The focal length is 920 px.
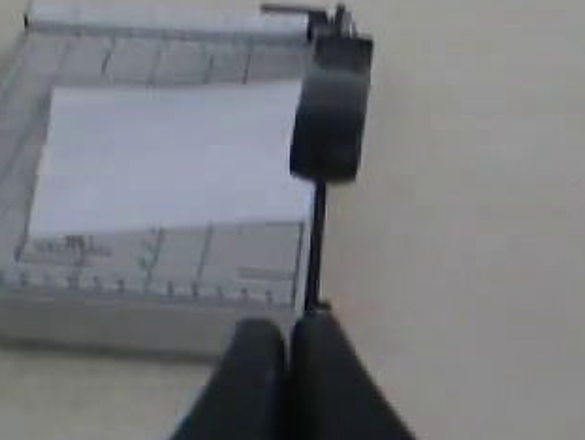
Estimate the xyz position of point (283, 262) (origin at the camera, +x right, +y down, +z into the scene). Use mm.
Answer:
(-4, 18, 390)

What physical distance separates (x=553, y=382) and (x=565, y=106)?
202mm

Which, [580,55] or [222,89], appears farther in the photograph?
[580,55]

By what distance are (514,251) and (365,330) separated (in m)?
0.089

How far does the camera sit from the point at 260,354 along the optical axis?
0.343 feet

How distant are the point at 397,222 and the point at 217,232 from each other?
104 mm

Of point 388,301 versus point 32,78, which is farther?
point 32,78

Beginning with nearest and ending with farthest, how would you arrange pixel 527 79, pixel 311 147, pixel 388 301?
pixel 311 147 → pixel 388 301 → pixel 527 79

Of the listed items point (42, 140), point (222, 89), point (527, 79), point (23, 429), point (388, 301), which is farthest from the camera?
point (527, 79)

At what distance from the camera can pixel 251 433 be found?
89mm

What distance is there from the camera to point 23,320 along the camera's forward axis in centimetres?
38.8

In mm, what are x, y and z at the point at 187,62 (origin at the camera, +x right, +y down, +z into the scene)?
(-58, -86, 504)

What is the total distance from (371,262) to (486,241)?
5.8 cm

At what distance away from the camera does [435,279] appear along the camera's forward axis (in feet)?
1.423

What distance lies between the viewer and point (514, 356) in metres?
0.402

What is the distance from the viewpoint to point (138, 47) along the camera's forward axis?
514 mm

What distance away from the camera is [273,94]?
1.576ft

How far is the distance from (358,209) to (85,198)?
0.447 ft

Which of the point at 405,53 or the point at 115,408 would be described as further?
the point at 405,53

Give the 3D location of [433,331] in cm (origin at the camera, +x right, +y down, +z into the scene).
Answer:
(6.2, 4.9, 41.2)

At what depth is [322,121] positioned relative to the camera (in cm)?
23.6

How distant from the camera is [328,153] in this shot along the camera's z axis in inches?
8.98

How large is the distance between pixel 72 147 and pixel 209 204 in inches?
3.17
